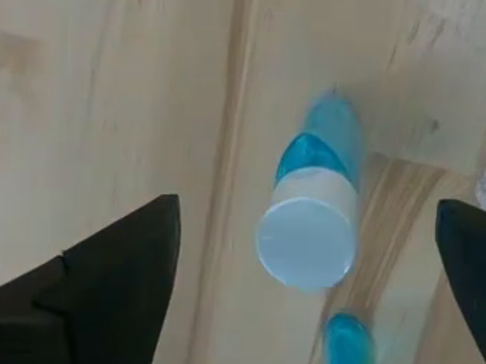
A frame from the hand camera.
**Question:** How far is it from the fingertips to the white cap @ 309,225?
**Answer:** Estimated at 0.8 centimetres.

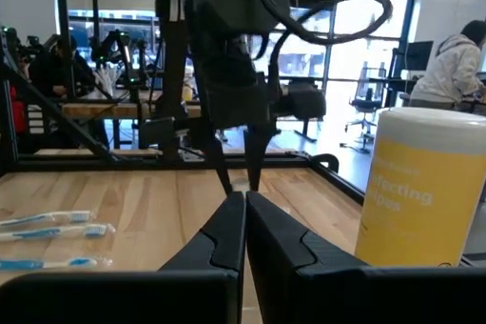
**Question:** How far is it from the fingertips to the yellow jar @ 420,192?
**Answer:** Estimated at 26.2 centimetres.

